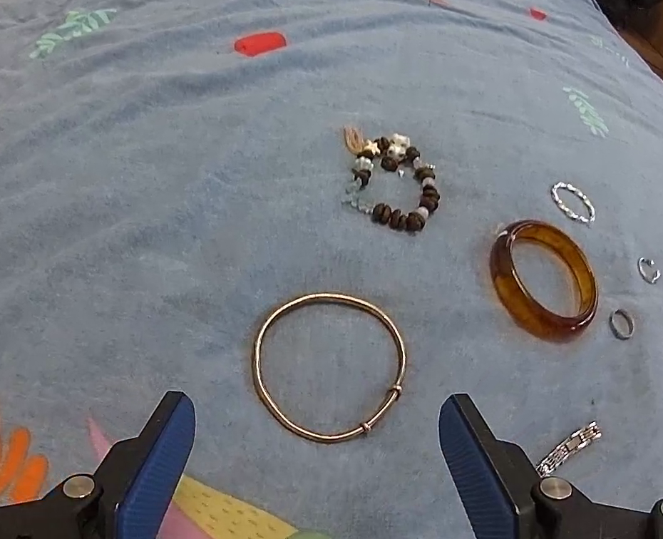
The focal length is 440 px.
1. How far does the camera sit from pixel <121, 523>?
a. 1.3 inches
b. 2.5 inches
b
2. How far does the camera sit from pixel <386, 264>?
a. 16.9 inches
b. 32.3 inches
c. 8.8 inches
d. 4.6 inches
c
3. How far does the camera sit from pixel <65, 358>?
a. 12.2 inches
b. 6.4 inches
b
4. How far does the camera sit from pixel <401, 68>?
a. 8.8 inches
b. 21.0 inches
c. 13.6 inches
c
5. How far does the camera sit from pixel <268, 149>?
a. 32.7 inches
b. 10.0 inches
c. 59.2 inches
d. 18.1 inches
b
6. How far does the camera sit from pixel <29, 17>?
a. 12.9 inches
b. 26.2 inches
a
